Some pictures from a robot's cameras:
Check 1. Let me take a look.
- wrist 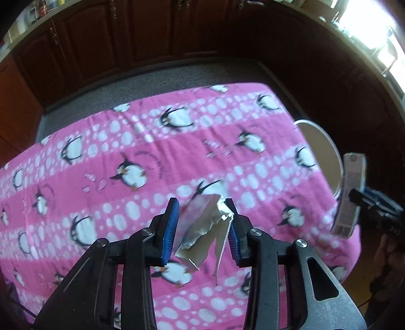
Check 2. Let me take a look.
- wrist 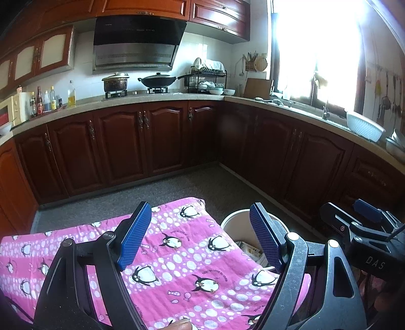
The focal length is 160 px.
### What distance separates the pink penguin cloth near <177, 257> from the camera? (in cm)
Approximately 31.5 centimeters.

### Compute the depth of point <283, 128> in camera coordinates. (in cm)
Approximately 99.5 centimeters.

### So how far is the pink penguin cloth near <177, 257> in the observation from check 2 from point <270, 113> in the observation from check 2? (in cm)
Approximately 112.9 centimeters.

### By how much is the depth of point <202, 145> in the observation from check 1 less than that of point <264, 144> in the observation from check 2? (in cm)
95.4 centimeters.

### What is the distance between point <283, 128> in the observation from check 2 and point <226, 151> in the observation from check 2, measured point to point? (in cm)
Approximately 71.1 centimeters.

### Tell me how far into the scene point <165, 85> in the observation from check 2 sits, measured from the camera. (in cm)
Approximately 130.3 centimeters.

